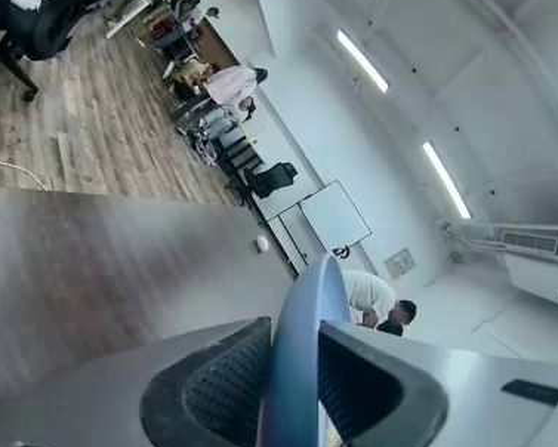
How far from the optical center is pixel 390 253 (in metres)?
3.932

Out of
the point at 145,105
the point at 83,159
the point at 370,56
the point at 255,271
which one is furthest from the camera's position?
the point at 370,56

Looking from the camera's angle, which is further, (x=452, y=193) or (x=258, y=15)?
(x=258, y=15)

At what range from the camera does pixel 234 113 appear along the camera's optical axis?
12.440ft

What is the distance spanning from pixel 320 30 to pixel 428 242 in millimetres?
4828

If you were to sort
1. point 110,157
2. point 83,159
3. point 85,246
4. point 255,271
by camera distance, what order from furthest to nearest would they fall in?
1. point 110,157
2. point 83,159
3. point 255,271
4. point 85,246

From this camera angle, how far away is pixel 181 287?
387 mm

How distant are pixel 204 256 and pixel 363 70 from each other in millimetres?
4367

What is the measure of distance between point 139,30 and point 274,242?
5.209 metres

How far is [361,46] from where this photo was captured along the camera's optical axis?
112.91 inches

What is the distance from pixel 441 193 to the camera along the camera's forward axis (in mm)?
3328

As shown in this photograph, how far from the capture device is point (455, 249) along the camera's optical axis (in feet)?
11.956

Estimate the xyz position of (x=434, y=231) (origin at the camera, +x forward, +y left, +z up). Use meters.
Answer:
(3.811, -3.033, -0.191)

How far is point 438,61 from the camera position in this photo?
2032 mm

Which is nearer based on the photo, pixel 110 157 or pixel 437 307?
pixel 110 157

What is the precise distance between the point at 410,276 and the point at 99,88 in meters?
5.310

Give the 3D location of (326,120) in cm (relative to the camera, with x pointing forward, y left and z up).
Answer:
(404.8, -92.5, 202.4)

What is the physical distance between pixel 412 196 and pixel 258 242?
4.004 m

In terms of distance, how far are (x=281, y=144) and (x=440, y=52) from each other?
10.045 feet

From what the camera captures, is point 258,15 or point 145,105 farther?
point 258,15

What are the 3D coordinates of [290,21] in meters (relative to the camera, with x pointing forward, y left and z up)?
(3.208, -0.187, 3.738)

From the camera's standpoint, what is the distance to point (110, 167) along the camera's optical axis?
1.339 metres

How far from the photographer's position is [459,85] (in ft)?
6.495
